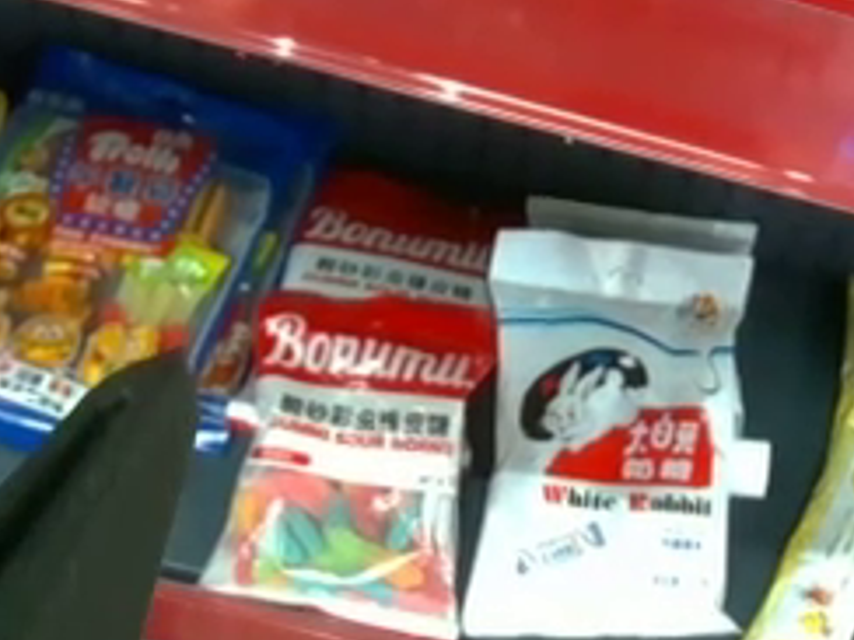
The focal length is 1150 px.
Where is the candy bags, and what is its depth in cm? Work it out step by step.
Position in the image: (617, 449)
Edge pixels: (494, 417), (741, 437)
Span in the image = √((741 - 494)² + (437 - 417)²) = 248 px
Real span ≈ 13.1 cm
Distance = focal length · real span / span in the image = 1150 · 13.1 / 248 = 60.7 cm
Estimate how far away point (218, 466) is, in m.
0.589
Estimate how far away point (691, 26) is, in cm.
27.8
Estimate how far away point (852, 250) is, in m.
0.711
